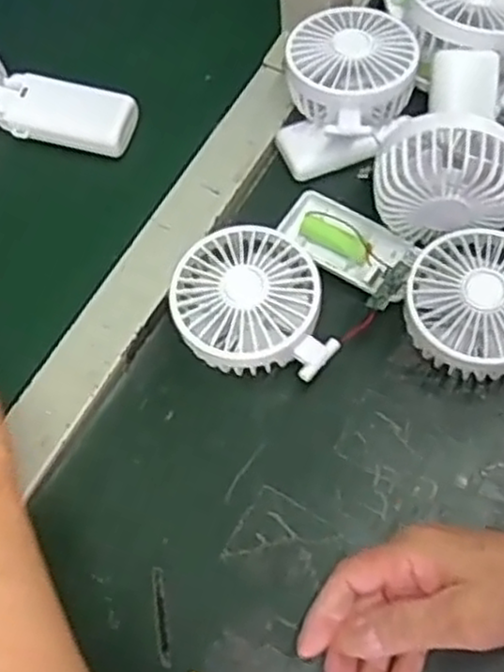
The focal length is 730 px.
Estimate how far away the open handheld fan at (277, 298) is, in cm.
45.2
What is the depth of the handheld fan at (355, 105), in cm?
50.3
